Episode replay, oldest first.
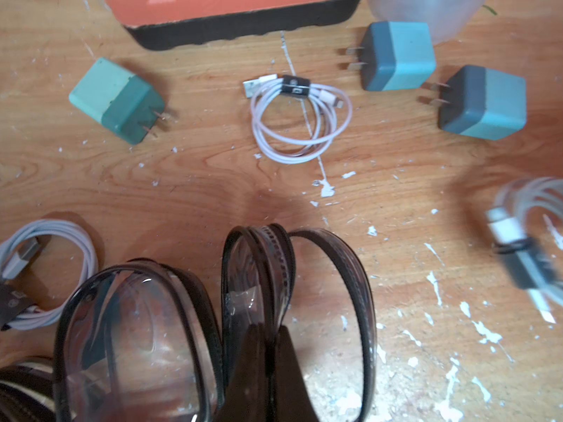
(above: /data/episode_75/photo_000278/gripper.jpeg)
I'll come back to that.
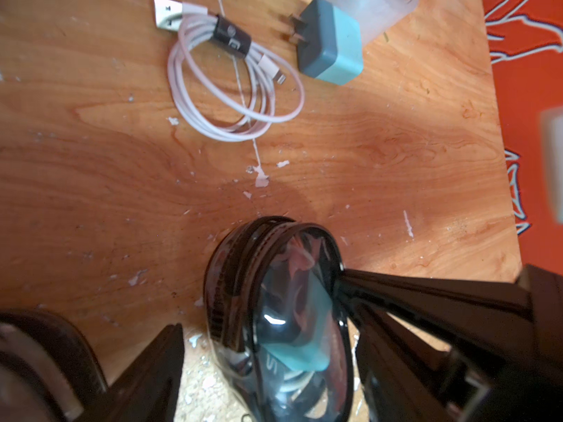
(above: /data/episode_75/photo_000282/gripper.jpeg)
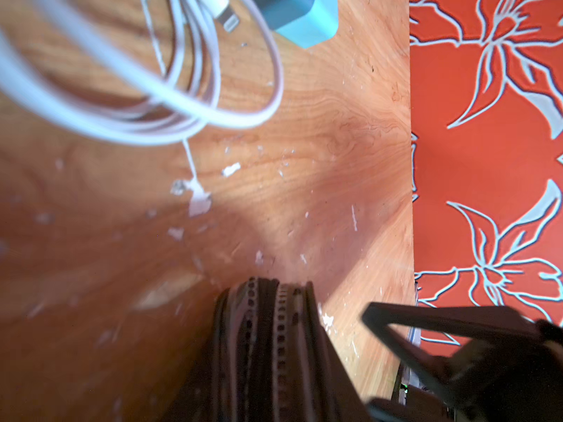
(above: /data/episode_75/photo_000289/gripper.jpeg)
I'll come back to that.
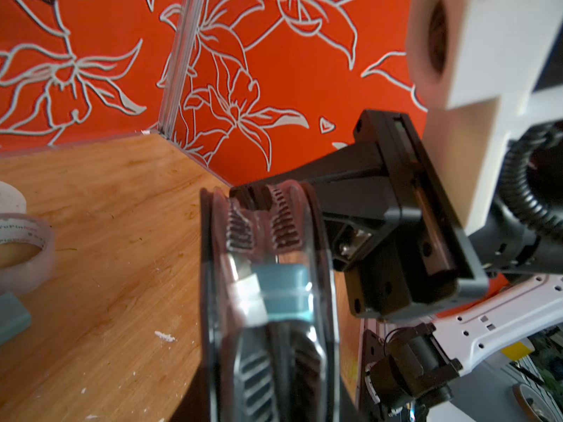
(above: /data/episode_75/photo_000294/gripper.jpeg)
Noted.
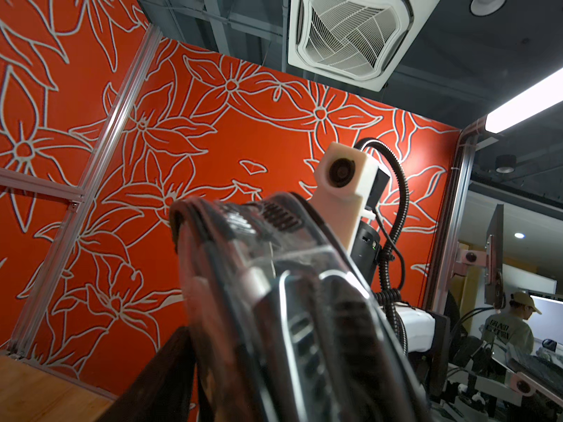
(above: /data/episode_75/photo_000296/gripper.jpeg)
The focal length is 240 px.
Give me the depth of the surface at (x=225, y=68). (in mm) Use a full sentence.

From where the picture was taken, the surface at (x=225, y=68) is about 748 mm away.

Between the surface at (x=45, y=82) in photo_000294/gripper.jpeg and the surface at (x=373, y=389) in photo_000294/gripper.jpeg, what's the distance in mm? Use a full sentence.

The distance of the surface at (x=45, y=82) in photo_000294/gripper.jpeg from the surface at (x=373, y=389) in photo_000294/gripper.jpeg is about 778 mm.

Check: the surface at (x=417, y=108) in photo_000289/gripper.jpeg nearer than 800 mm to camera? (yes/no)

yes

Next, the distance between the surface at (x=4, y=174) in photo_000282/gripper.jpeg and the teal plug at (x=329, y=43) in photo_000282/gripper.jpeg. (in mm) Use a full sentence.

The direct distance between the surface at (x=4, y=174) in photo_000282/gripper.jpeg and the teal plug at (x=329, y=43) in photo_000282/gripper.jpeg works out to 180 mm.

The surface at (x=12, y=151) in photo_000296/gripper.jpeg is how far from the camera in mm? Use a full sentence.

The distance between the lens and the surface at (x=12, y=151) in photo_000296/gripper.jpeg is 480 mm.

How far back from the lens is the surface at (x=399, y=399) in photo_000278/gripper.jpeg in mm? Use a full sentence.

Along the camera's viewing axis, the surface at (x=399, y=399) in photo_000278/gripper.jpeg is 158 mm out.

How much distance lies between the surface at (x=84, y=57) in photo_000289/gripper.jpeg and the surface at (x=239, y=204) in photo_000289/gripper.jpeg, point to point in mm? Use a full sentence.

The vector from the surface at (x=84, y=57) in photo_000289/gripper.jpeg to the surface at (x=239, y=204) in photo_000289/gripper.jpeg has a length of 67 mm.

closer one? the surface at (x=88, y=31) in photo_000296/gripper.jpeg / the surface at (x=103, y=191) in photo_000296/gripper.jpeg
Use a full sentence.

Of the two, the surface at (x=88, y=31) in photo_000296/gripper.jpeg and the surface at (x=103, y=191) in photo_000296/gripper.jpeg, the one nearest the camera is the surface at (x=88, y=31) in photo_000296/gripper.jpeg.

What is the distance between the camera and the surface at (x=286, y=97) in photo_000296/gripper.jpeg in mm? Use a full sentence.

Seen from the camera, the surface at (x=286, y=97) in photo_000296/gripper.jpeg lies at a depth of 736 mm.

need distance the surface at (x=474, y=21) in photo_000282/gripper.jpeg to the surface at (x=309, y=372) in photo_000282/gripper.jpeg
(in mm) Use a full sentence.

The segment joining the surface at (x=474, y=21) in photo_000282/gripper.jpeg and the surface at (x=309, y=372) in photo_000282/gripper.jpeg has a length of 607 mm.

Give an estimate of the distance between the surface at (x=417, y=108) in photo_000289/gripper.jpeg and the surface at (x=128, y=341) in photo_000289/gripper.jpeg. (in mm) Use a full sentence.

The real-world distance between the surface at (x=417, y=108) in photo_000289/gripper.jpeg and the surface at (x=128, y=341) in photo_000289/gripper.jpeg is approximately 683 mm.

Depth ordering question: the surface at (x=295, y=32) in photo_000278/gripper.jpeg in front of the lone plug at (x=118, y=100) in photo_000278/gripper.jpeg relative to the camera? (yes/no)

no

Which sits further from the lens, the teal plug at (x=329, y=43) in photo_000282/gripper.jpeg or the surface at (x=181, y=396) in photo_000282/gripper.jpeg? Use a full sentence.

Of the surface at (x=181, y=396) in photo_000282/gripper.jpeg and the teal plug at (x=329, y=43) in photo_000282/gripper.jpeg, the one with the larger depth is the teal plug at (x=329, y=43) in photo_000282/gripper.jpeg.

